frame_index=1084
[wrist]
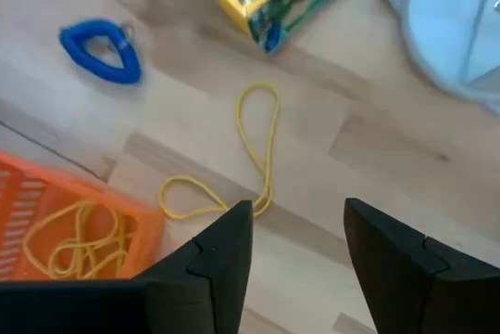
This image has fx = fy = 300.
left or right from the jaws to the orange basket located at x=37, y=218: Left.
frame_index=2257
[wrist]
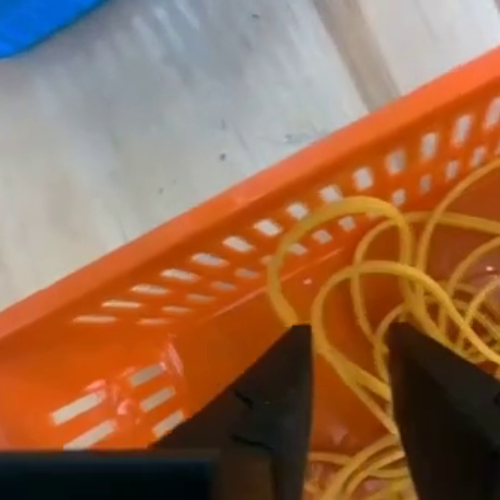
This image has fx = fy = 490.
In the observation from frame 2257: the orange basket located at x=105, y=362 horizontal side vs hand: Left.
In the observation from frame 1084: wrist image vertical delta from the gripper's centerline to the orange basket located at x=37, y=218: Down: 0.05 meters.
